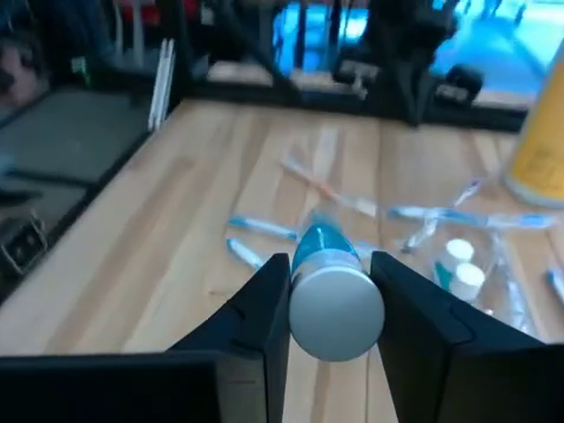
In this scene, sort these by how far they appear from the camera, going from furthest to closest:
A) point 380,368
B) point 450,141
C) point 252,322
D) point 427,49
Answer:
point 450,141
point 427,49
point 380,368
point 252,322

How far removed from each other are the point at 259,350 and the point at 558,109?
52.7 centimetres

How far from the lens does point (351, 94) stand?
70.0 cm

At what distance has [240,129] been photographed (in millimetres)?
655

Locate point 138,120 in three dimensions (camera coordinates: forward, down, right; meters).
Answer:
(0.692, -0.163, -0.255)

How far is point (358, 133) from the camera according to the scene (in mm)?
648

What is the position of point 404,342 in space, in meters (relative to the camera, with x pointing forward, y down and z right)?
(0.076, 0.027, 0.025)

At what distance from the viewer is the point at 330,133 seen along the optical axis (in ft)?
2.12

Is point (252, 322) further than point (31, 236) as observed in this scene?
No

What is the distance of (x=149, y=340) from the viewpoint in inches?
14.49

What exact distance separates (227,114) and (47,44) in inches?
14.09

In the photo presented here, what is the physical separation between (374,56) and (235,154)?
0.882ft

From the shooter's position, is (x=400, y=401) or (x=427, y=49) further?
(x=427, y=49)

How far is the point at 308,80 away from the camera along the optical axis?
0.76 meters

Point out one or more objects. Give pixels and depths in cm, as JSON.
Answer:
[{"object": "white cap", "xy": [330, 293], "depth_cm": 8.9}]

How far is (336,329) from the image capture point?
0.09m

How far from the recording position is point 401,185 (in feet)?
1.77

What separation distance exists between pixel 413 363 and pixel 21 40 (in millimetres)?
724
